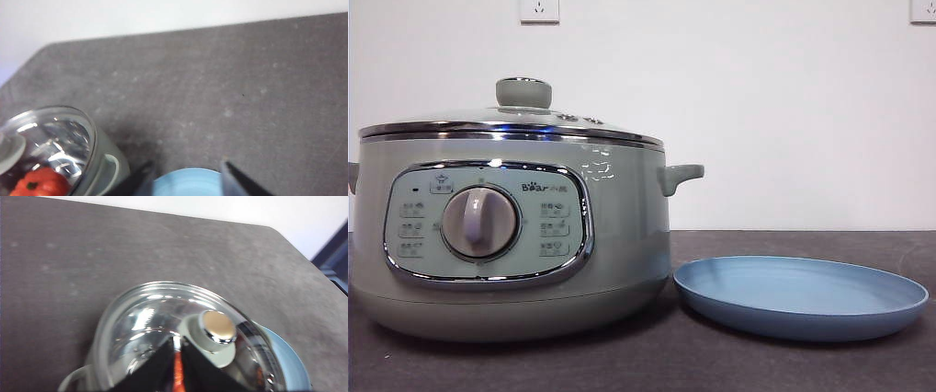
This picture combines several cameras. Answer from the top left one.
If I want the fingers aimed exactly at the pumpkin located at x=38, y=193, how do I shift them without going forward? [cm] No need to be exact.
21 left, 16 down
